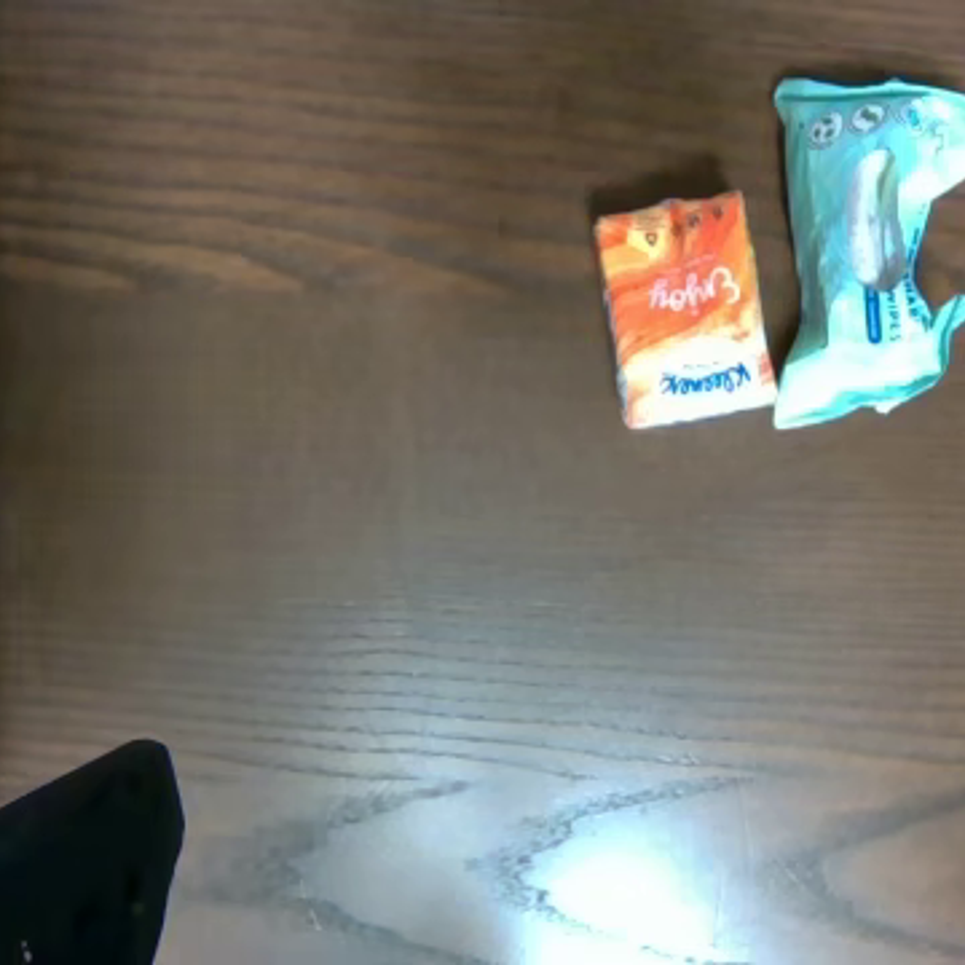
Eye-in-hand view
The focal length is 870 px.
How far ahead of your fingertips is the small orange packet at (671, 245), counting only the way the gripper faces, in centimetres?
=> 23.0
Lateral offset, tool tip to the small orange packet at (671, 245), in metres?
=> right 0.027
